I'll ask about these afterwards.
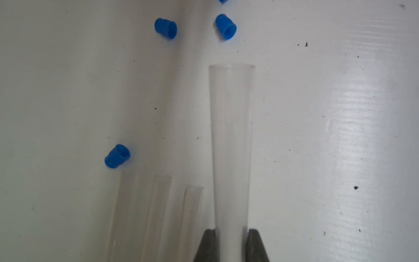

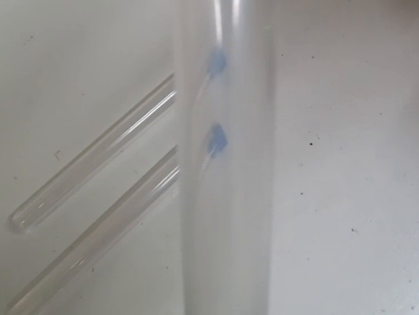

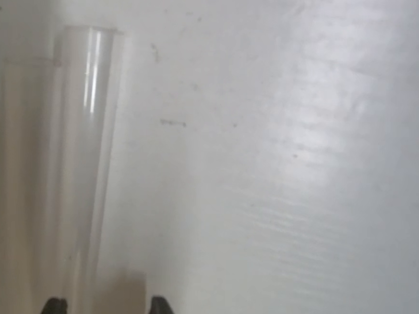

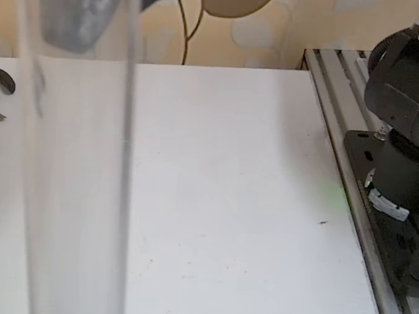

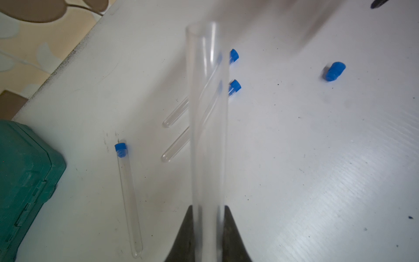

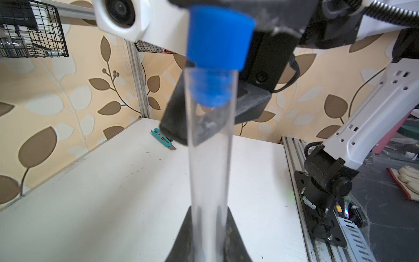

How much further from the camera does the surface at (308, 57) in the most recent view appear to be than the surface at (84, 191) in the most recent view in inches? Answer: 4.4 in
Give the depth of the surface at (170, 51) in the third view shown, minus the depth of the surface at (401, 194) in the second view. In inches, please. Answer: -5.8 in
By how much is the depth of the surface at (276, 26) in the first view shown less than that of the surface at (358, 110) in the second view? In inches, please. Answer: 2.1 in
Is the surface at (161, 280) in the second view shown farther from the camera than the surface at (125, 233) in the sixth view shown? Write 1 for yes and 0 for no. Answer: 0
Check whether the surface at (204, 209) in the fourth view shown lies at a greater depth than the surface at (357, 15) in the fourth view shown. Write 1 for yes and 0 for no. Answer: 0
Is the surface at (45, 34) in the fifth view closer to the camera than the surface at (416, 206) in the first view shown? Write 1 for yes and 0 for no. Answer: 0
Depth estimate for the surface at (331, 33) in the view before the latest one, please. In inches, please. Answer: 8.5 in
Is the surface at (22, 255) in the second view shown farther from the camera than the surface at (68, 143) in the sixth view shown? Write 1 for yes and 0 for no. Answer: 0
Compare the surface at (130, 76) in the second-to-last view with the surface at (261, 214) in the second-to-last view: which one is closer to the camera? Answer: the surface at (261, 214) in the second-to-last view
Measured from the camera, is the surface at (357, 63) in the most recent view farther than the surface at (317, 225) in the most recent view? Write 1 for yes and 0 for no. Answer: 1
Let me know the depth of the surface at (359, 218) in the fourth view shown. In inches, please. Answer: 17.9 in
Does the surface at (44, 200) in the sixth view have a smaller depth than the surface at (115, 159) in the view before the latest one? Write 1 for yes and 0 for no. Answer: 0
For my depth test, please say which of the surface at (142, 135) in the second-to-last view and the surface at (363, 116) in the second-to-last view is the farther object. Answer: the surface at (142, 135) in the second-to-last view
